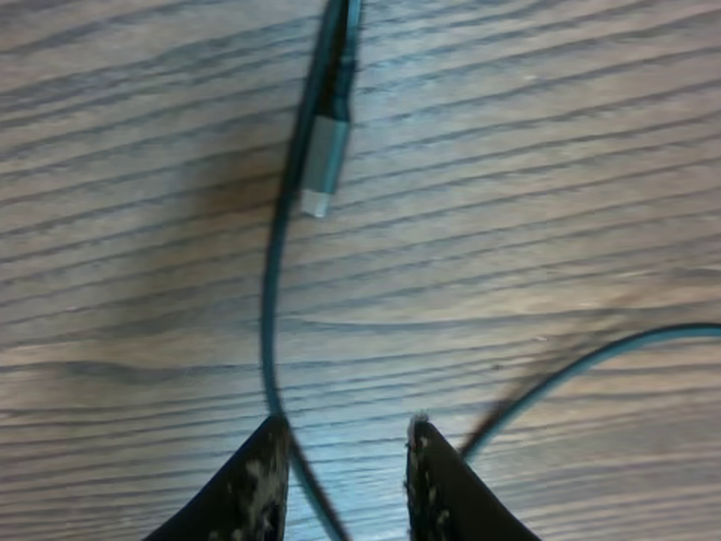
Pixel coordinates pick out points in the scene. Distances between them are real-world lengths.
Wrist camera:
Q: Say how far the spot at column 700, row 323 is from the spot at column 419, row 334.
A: 0.100 meters.
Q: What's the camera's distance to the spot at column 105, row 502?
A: 0.156 meters.
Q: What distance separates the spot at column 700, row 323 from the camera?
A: 0.169 meters.
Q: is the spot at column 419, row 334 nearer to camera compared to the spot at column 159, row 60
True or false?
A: False.
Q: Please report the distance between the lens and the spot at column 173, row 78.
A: 0.131 meters.
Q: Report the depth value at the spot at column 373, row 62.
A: 0.136 meters.
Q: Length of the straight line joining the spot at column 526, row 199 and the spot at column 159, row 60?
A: 0.112 meters.
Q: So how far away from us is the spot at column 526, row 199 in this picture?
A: 0.151 meters.
